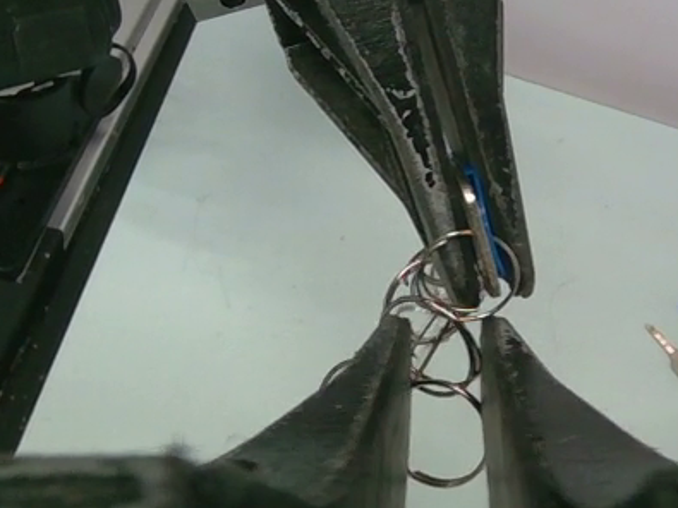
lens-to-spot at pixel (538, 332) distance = 19.9 inches
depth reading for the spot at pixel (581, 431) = 3.3 inches
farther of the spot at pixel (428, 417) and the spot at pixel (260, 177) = the spot at pixel (260, 177)
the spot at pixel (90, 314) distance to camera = 17.6 inches
